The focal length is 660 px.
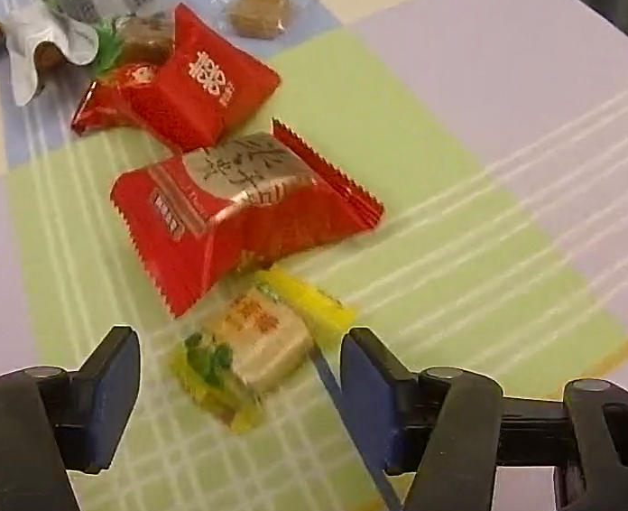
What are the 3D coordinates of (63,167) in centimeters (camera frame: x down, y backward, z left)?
(-3.2, -24.2, 9.4)

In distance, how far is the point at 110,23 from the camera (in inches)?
10.31

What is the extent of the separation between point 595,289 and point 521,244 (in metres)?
0.027

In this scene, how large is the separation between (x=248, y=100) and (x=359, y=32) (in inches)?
2.59

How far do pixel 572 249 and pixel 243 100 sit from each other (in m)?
0.122

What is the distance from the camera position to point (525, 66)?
0.805ft

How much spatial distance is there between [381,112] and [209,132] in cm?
6.4

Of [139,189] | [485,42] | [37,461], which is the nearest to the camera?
[37,461]

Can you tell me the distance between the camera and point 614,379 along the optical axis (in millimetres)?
168

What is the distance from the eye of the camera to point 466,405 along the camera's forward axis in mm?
90

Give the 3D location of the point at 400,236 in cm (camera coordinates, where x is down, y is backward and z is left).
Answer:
(-0.5, -20.5, -2.6)

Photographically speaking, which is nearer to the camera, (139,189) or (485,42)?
(139,189)

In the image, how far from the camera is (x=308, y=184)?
189 millimetres

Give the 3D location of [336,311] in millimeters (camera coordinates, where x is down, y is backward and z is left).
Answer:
(16, -187, -6)

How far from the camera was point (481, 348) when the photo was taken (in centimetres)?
17.9

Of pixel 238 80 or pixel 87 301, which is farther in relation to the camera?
pixel 238 80

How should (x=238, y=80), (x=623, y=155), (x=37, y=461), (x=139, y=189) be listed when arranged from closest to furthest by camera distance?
(x=37, y=461), (x=139, y=189), (x=623, y=155), (x=238, y=80)

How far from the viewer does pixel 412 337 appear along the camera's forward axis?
18.4cm

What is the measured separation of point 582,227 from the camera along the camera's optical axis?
19.7cm

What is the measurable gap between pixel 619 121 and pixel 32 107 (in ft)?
0.772

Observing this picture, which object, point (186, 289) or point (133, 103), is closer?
point (186, 289)

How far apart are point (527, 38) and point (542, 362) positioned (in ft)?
0.471

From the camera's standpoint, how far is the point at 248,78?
0.779 ft
